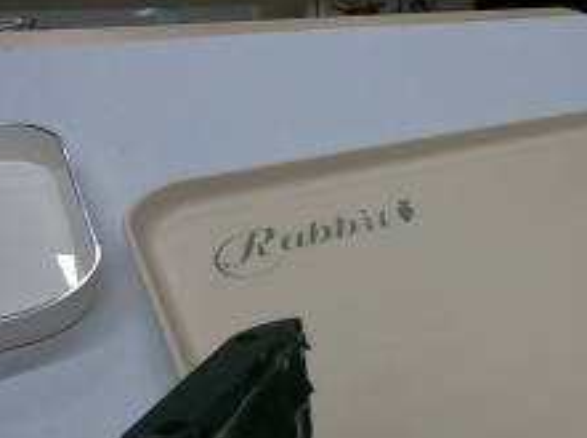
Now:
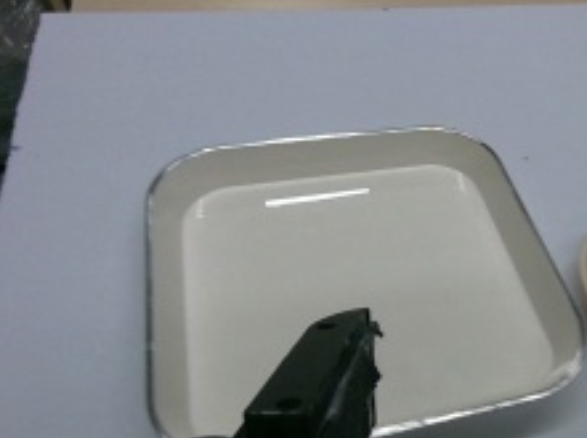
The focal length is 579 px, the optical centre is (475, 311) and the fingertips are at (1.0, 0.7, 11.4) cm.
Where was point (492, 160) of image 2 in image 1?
[56, 144]
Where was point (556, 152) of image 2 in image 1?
[154, 141]
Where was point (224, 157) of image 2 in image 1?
out of view
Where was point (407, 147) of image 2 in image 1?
out of view
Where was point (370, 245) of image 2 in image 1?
out of view
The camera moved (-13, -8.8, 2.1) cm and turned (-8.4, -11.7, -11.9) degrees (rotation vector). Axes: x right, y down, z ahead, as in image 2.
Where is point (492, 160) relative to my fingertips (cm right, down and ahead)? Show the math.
Match in image 1: (56, 144)
Lens distortion: small
Corrected for the turn = (56, 144) rotated by (8.4, 11.7, 11.9) degrees = (243, 3)
Shift in x = 243 - 492 = -249 px
Pixels from centre = 243 - 475 = -232 px
Depth = (focal length · move right - pixels from centre · move ahead) / shift = (579 · (-13) - (-232) · 2.1) / (-249) = (-7527 - (-487.2)) / (-249) = -7039.8 / (-249) = 28.3 cm
Right of the camera = (x - centre x) · depth / focal length = (492 - 475) · 28.3 / 579 = 0.8 cm
Down from the camera = (y - centre y) · depth / focal length = (160 - 311) · 28.3 / 579 = -7.4 cm
Offset = (right, down, depth) - fingertips = (0.8, -7.4, 28.3) - (1.0, 0.7, 11.4) = (-0.2, -8.1, 16.9) cm
If I closed now, would that point be between the fingertips? no
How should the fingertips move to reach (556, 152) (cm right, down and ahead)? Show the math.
Match in image 1: (154, 141)
Lens distortion: small
Corrected for the turn = (154, 141) rotated by (8.4, 11.7, 11.9) degrees = (328, 12)
Shift in x = 328 - 556 = -228 px
Pixels from centre = 328 - 475 = -147 px
Depth = (focal length · move right - pixels from centre · move ahead) / shift = (579 · (-13) - (-147) · 2.1) / (-228) = (-7527 - (-308.7)) / (-228) = -7218.3 / (-228) = 31.7 cm
Right of the camera = (x - centre x) · depth / focal length = (556 - 475) · 31.7 / 579 = 4.4 cm
Down from the camera = (y - centre y) · depth / focal length = (152 - 311) · 31.7 / 579 = -8.7 cm
Offset = (right, down, depth) - fingertips = (4.4, -8.7, 31.7) - (1.0, 0.7, 11.4) = (3.4, -9.4, 20.3) cm
If I closed now, would that point be between the fingertips? no
